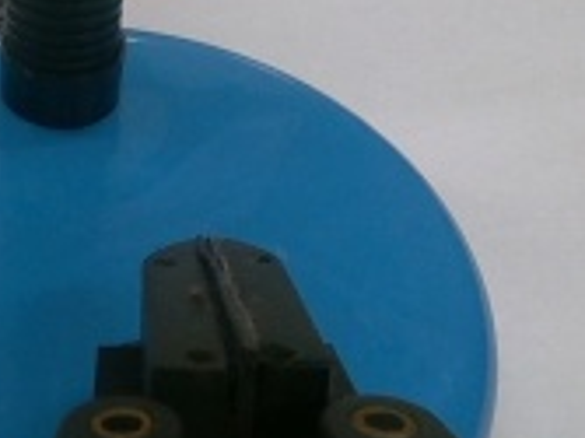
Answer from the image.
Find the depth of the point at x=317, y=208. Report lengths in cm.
14.6 cm
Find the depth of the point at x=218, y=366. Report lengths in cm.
7.7 cm
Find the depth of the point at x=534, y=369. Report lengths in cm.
16.5 cm
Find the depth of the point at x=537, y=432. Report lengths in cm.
15.4 cm
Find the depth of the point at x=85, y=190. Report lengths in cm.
13.4 cm
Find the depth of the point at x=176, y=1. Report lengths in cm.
23.4 cm
